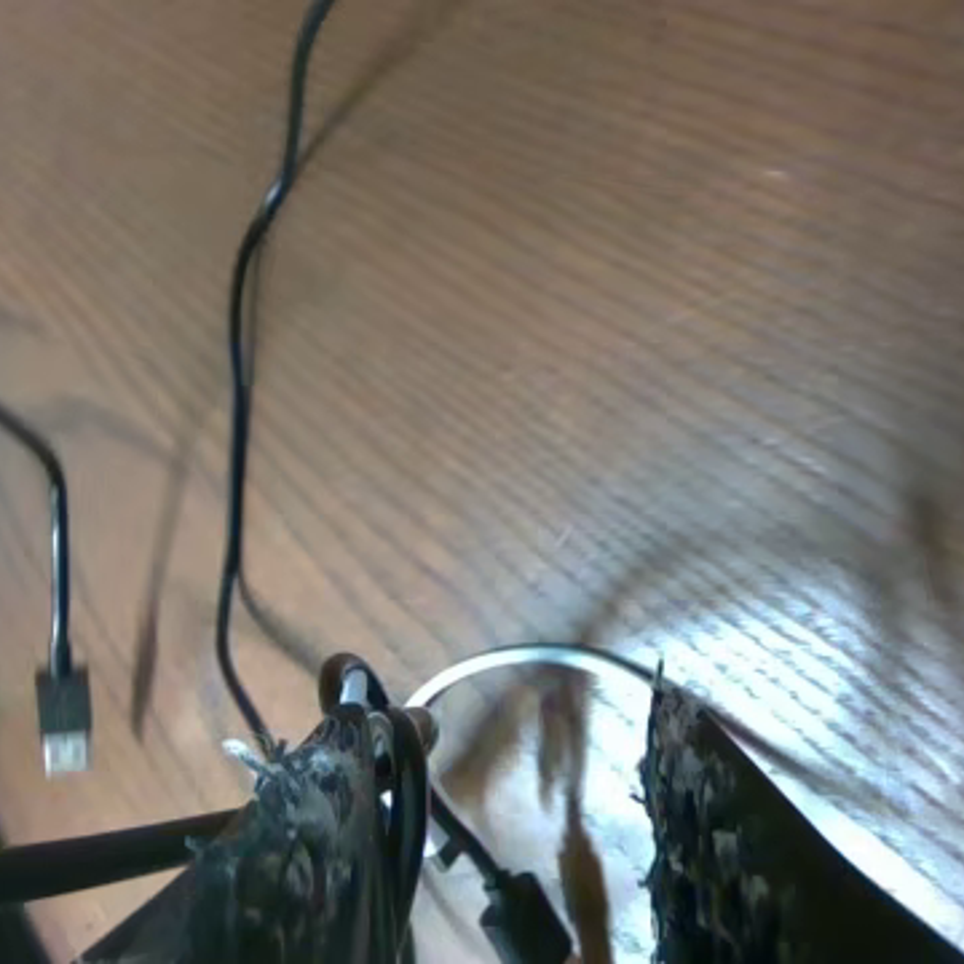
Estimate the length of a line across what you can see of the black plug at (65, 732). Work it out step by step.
Physical span ≈ 3.3 cm
Endpoints: (61, 677), (69, 773)
Span in the image = sqrt((69 - 61)^2 + (773 - 677)^2) = 96 px
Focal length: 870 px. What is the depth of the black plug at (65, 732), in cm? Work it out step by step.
Distance from the camera = focal length * physical span / span in the image = 870 * 3.3 / 96 = 29.9 cm
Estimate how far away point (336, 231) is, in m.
0.21
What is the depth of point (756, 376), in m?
0.15
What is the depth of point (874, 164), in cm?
13.5
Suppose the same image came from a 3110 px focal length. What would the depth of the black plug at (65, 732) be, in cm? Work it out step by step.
Distance from the camera = focal length * physical span / span in the image = 3110 * 3.3 / 96 = 106.9 cm
